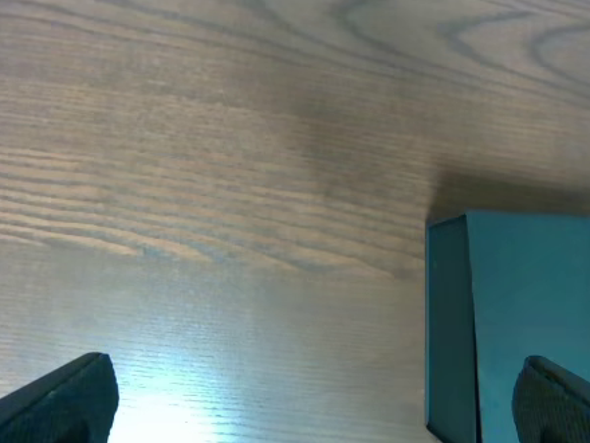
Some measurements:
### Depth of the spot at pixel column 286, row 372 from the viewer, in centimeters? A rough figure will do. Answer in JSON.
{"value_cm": 37}

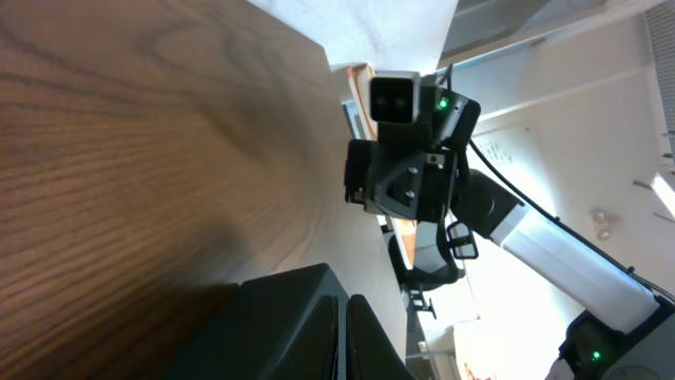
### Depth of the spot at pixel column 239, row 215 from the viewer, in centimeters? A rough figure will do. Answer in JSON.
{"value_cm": 33}

